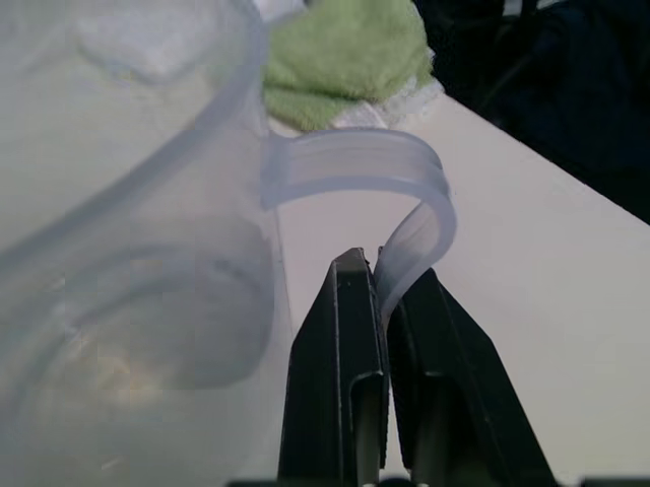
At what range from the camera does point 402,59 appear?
0.272 meters

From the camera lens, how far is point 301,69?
272 mm

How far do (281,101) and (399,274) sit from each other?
0.693 ft

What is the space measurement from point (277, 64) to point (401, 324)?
252 mm

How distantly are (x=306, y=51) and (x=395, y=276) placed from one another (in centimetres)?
25.4

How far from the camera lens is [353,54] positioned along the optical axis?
276 mm

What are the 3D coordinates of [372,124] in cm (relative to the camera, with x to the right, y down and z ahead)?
(3.4, -7.7, 26.0)

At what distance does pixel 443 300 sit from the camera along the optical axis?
70 mm

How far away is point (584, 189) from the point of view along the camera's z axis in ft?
0.811

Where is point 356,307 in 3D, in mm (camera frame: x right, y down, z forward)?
(6, 11, 69)

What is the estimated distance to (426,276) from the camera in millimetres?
74

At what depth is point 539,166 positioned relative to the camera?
25.9 centimetres

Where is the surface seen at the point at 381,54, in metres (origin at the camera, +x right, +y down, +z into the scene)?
(0.041, -0.128, 0.271)

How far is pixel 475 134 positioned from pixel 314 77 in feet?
0.388

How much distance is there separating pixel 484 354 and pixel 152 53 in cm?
29.1

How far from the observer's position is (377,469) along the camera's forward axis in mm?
64

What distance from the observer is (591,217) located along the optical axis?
0.232 metres
